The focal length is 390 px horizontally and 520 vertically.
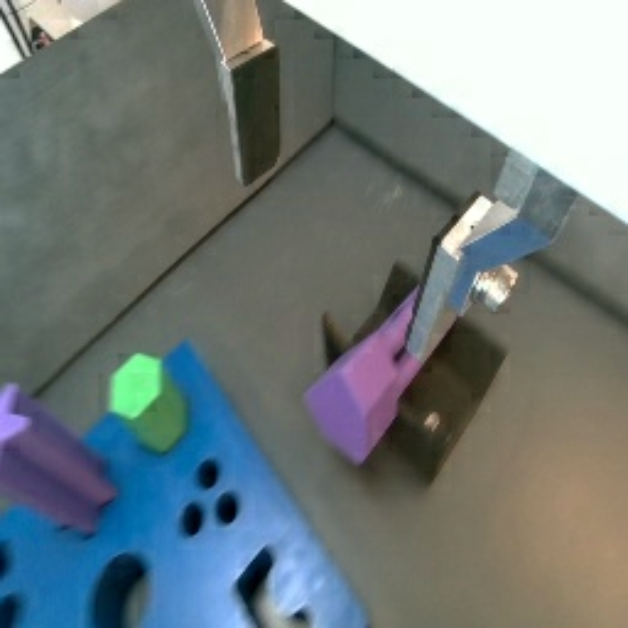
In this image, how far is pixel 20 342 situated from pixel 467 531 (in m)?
0.443

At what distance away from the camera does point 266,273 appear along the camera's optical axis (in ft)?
1.449

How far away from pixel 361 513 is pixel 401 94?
37.8cm

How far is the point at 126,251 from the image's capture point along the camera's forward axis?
43.0 cm

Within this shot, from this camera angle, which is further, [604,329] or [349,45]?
[349,45]

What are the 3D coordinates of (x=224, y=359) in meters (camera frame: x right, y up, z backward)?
(-0.085, -0.033, -0.398)

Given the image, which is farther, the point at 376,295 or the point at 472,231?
the point at 376,295

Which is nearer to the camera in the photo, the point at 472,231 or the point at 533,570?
the point at 472,231

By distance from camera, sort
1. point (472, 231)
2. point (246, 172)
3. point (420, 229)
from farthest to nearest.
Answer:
point (420, 229) > point (246, 172) > point (472, 231)

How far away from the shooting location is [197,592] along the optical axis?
0.851 ft

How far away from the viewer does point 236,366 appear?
392 mm

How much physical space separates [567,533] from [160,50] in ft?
1.747

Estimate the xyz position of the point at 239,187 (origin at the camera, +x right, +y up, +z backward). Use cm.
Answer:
(-8.5, 12.2, -48.4)

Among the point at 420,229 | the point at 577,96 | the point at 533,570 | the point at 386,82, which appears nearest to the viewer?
the point at 577,96

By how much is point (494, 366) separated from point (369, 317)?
0.121m

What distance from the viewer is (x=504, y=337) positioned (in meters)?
0.374

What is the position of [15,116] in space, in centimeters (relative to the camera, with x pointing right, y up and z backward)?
(-29.1, 15.0, -38.1)

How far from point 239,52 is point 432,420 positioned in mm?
281

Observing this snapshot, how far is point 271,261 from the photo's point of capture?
0.449 m

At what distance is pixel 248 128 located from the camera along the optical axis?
5.31 inches

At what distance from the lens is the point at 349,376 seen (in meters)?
0.243

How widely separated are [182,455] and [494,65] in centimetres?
29.4

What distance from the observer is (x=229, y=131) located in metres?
0.475
